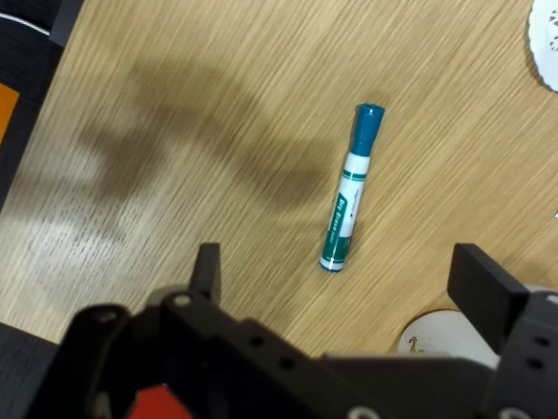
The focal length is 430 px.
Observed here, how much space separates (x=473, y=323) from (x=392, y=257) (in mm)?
214

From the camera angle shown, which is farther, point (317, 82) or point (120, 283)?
point (120, 283)

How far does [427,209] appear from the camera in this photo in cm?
34.4

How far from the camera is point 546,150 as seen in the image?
1.095 ft

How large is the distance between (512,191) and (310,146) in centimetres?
16.7

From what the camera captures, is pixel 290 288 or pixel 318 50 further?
pixel 290 288

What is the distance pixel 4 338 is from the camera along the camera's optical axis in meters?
1.253

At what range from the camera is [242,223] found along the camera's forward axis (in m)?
0.331

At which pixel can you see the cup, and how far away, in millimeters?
(443, 335), 349 millimeters

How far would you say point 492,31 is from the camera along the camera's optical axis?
0.292 m

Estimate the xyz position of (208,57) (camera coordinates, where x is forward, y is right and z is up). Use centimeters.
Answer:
(27.9, -4.7, 10.0)

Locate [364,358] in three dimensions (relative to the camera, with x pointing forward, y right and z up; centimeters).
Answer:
(9.5, 1.9, -3.3)

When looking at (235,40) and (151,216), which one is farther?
(151,216)

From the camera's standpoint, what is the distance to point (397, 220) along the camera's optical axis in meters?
0.345

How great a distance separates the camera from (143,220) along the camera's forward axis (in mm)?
321

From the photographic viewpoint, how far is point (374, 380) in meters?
0.090

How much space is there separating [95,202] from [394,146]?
226 millimetres

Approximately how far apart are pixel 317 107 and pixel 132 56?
12.8 centimetres
